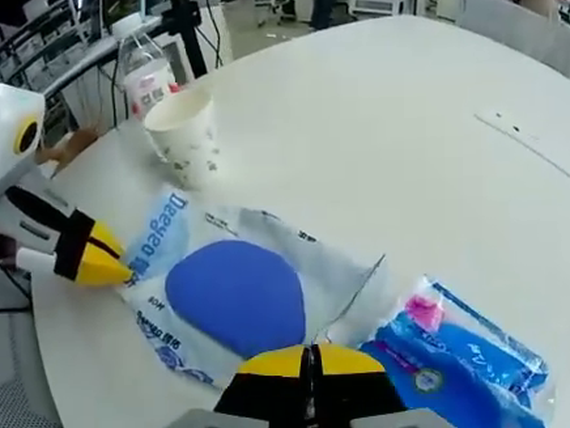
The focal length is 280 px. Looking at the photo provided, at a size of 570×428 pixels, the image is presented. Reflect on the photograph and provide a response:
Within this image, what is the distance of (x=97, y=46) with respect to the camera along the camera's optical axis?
0.411m

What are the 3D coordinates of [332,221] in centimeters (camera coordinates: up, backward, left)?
(-0.6, -22.0, -3.8)

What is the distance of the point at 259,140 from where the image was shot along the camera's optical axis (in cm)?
30.6

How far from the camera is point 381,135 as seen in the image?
0.927 feet

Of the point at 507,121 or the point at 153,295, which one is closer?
the point at 153,295

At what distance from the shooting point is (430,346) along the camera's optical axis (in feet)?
0.389

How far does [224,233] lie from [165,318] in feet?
0.271

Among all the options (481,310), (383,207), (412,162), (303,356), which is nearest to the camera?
(303,356)

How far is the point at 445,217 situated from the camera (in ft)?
0.670

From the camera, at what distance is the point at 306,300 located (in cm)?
17.7

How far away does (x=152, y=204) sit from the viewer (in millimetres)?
269

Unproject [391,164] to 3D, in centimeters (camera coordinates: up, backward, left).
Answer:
(4.9, -25.2, -10.2)

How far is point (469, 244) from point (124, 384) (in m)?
0.291

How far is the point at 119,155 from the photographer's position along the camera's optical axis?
1.163 feet

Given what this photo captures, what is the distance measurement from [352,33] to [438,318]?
0.657m

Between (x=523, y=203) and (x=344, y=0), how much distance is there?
3.670 metres

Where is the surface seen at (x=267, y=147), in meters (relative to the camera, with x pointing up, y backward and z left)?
(0.073, -0.296, 0.020)

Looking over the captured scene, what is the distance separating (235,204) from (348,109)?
0.190 meters

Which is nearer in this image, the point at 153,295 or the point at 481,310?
the point at 481,310

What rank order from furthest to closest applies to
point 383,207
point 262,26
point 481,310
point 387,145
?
point 262,26 > point 387,145 > point 383,207 > point 481,310

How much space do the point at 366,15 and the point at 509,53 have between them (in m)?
2.382

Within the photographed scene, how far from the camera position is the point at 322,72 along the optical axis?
40.9 centimetres

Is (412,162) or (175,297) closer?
(175,297)
